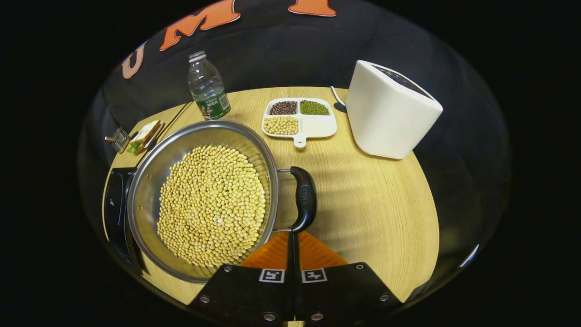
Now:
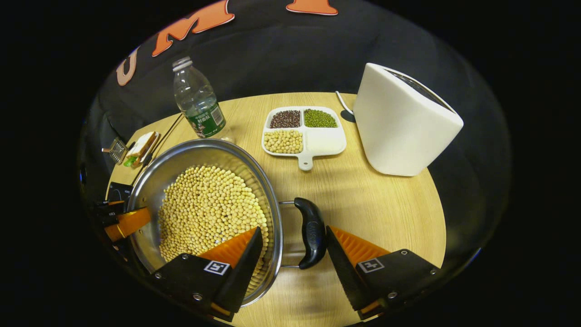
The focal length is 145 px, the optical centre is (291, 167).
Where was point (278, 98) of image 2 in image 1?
[277, 91]
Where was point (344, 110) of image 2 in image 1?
[337, 102]
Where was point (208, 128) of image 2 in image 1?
[215, 111]
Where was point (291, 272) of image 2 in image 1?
hidden
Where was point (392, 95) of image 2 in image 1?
[375, 85]
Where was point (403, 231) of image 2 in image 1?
[391, 208]
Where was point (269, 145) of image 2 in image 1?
[268, 128]
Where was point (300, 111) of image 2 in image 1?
[297, 102]
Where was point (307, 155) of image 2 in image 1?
[301, 136]
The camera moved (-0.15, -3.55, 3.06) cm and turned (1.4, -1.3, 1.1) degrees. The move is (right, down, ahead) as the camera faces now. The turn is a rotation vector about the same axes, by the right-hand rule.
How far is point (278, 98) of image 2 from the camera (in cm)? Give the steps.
Match in image 1: (277, 91)
Lens distortion: too large to triangulate
Depth ≈ 39.4 cm
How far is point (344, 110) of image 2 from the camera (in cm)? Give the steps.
Match in image 1: (337, 102)
Lens distortion: too large to triangulate
Depth ≈ 34.2 cm
